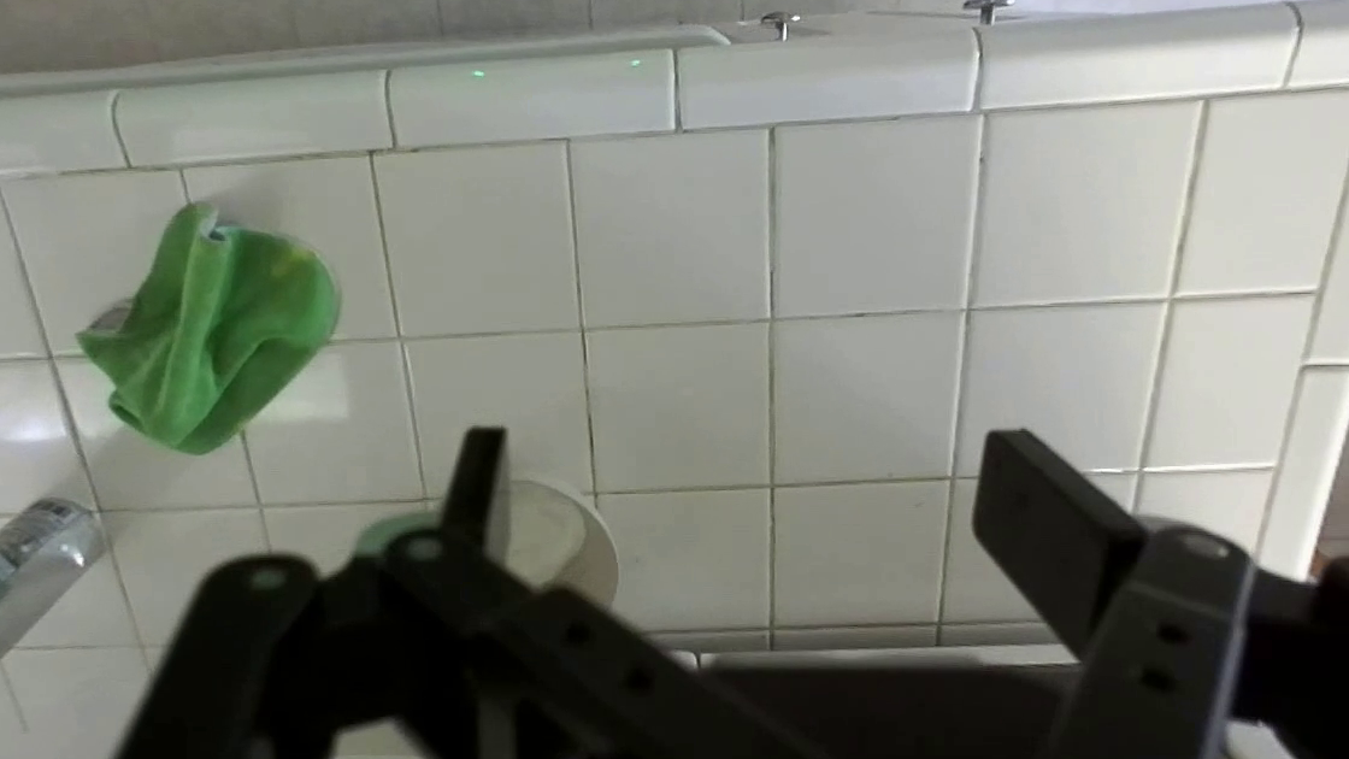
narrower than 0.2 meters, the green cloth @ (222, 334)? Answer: Yes
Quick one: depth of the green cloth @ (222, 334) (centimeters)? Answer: 53.1 centimeters
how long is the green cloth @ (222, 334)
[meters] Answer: 0.145 meters
